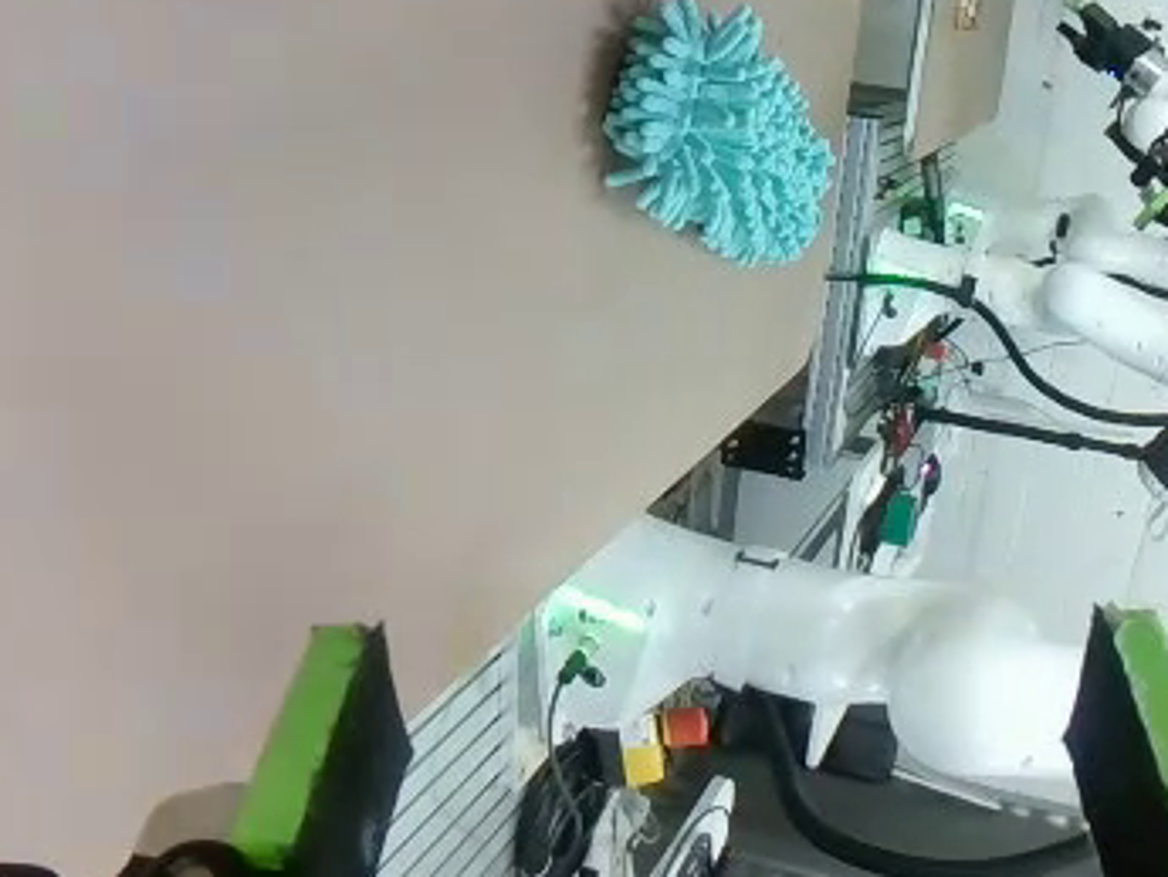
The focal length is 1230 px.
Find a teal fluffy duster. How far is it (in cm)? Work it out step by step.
Position in the image: (705, 116)
Opposite edges: (696, 224), (758, 17)
Apparent size = sqrt((758 - 696)**2 + (224 - 17)**2) = 216 px
Physical size ~ 11.6 cm
Distance from the camera = focal length * physical size / apparent size = 1230 * 11.6 / 216 = 66.1 cm
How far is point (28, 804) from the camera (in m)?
0.290
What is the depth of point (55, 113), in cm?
27.2
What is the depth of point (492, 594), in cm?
55.3
